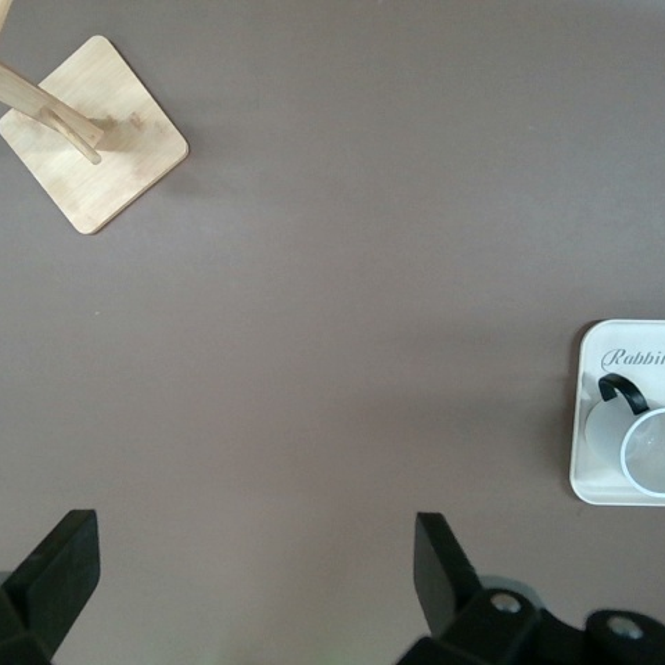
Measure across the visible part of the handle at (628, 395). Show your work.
True size: about 5.6 cm
Opposite edges: (598, 381), (647, 404)
Apparent size = sqrt((647 - 598)^2 + (404 - 381)^2) = 54 px
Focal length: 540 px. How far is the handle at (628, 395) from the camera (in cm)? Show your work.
Distance = focal length * true size / apparent size = 540 * 5.6 / 54 = 56.0 cm
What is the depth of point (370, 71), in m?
0.59
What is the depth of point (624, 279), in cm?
60.7
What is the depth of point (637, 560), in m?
0.65
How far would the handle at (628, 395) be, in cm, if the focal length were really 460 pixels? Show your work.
Distance = focal length * true size / apparent size = 460 * 5.6 / 54 = 47.7 cm
